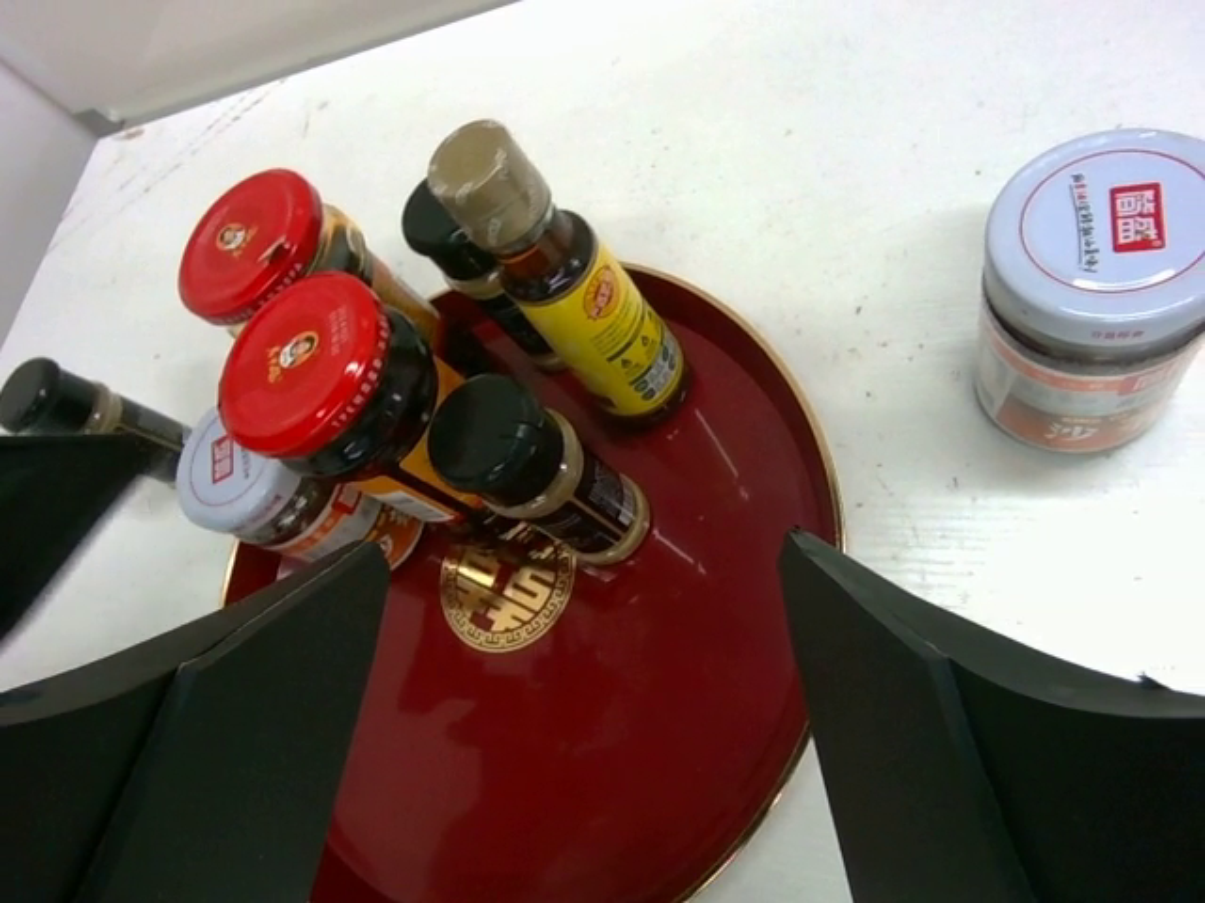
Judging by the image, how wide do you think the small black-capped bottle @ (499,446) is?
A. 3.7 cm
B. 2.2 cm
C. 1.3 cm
A
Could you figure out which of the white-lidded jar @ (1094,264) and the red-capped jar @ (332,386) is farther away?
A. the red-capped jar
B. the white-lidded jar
A
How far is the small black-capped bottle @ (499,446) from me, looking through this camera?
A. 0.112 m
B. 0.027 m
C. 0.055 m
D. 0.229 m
D
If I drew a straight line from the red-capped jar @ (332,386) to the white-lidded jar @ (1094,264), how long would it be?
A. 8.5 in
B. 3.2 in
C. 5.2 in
A
